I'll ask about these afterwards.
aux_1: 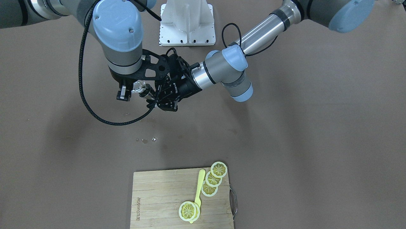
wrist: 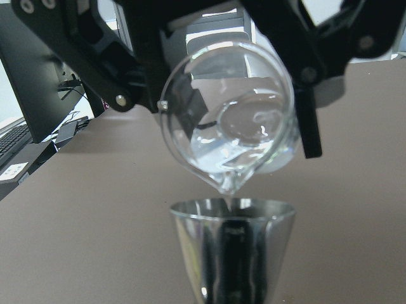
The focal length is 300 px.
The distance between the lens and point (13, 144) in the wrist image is 1026 millimeters.
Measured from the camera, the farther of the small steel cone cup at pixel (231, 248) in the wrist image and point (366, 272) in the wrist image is point (366, 272) in the wrist image.
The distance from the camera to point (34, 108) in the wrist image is 722 millimeters.
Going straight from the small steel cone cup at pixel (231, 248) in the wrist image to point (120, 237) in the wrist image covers 371 millimeters.
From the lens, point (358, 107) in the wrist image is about 726 millimeters away.
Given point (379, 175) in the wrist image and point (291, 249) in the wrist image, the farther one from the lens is point (379, 175) in the wrist image.
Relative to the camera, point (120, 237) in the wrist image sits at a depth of 443 millimeters.
